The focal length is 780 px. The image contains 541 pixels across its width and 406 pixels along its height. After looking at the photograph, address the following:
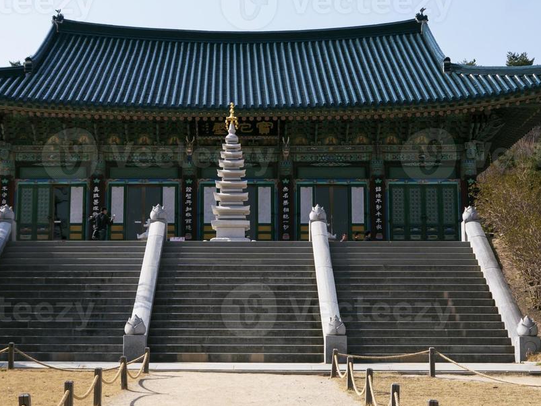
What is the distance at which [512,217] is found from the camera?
22.6 m

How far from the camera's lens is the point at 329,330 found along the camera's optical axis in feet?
53.3

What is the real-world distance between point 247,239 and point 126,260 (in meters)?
4.41

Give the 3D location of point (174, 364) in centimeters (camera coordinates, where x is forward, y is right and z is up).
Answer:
(1578, -195, -327)

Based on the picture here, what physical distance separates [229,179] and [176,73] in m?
8.29

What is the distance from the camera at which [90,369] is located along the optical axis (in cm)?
1455

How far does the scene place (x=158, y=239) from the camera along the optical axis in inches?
817

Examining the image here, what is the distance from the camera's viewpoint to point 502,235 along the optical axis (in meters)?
22.7

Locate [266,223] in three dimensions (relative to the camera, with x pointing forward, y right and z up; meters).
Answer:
(27.21, -0.16, -0.72)

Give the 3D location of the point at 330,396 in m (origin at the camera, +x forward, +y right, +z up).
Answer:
(11.91, 0.91, -2.94)

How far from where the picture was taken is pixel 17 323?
17546 mm

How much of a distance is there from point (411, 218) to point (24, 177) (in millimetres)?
13464

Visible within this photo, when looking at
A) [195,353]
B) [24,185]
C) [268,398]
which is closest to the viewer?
[268,398]

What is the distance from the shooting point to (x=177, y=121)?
88.6 feet

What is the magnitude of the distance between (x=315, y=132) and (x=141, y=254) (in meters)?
8.96

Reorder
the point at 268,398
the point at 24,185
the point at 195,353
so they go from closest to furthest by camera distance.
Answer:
the point at 268,398
the point at 195,353
the point at 24,185

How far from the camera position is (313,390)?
41.6 ft

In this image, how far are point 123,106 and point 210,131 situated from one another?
3521mm

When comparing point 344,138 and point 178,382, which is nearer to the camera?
point 178,382

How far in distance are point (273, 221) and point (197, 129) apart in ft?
13.7

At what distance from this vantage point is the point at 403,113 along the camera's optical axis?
25.5m

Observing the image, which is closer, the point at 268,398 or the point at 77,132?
the point at 268,398
